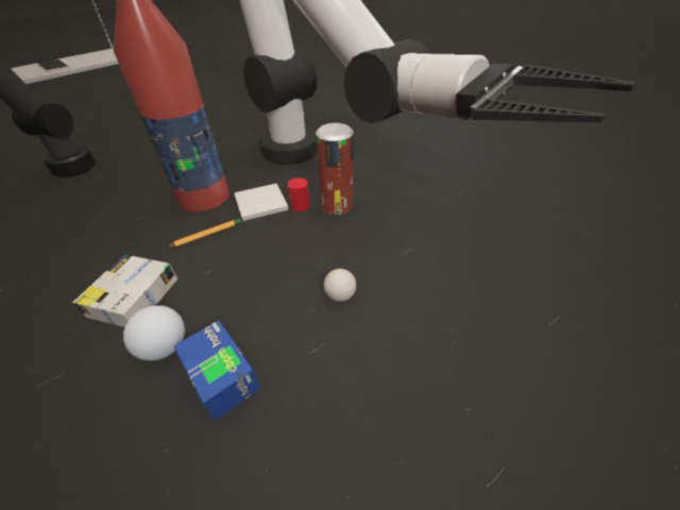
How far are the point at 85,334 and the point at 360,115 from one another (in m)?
0.46

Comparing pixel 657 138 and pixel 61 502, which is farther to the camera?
pixel 657 138

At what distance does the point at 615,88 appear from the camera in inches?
12.35

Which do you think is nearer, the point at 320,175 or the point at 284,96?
the point at 320,175

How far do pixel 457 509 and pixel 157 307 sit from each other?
33.1 centimetres

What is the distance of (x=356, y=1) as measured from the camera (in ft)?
1.49

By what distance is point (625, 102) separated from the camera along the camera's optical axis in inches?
34.89

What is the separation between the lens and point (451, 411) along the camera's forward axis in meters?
0.31

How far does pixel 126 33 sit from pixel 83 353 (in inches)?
14.85

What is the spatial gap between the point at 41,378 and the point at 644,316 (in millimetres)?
676

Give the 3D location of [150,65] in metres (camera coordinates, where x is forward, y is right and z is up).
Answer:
(0.408, -0.236, 0.236)

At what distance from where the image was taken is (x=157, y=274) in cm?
40.9

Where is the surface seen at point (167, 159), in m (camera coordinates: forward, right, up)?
(0.496, -0.261, 0.144)

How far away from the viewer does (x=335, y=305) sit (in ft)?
1.34

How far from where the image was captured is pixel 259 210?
0.54 m

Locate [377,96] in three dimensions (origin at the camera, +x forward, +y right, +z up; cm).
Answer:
(45.5, 5.2, 22.1)

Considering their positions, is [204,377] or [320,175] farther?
[320,175]

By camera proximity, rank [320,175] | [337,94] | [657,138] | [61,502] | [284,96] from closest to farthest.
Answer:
[61,502] → [320,175] → [284,96] → [657,138] → [337,94]

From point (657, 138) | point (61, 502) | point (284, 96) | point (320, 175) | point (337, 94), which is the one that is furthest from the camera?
point (337, 94)

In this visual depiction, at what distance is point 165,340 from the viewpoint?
1.085 ft

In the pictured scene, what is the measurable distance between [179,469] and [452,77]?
1.584ft

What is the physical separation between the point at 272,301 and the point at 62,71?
1.39m

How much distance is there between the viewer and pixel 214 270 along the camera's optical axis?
45.5cm
